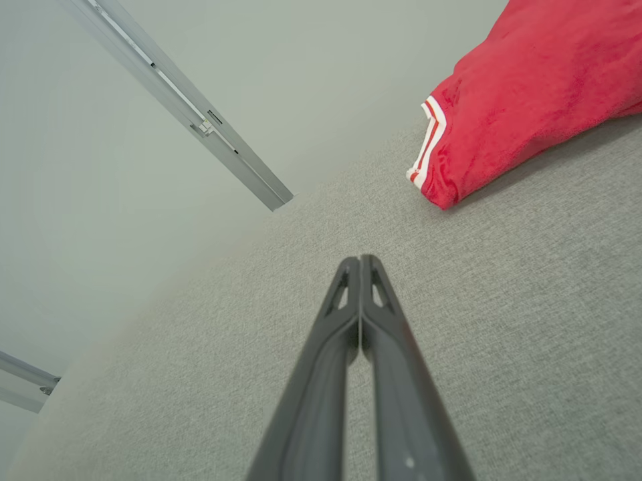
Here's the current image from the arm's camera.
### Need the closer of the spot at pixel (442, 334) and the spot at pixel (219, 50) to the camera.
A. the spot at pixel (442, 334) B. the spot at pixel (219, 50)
A.

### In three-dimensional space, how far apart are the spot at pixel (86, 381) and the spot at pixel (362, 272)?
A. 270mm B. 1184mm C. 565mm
C.

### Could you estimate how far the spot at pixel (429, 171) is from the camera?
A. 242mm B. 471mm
A.

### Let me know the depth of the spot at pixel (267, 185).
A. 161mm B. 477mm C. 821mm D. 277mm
C.

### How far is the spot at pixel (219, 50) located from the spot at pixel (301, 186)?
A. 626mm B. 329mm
B.

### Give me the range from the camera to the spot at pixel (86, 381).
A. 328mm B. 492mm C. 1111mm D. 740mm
B.

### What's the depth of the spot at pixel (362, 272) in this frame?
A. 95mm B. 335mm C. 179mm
A.

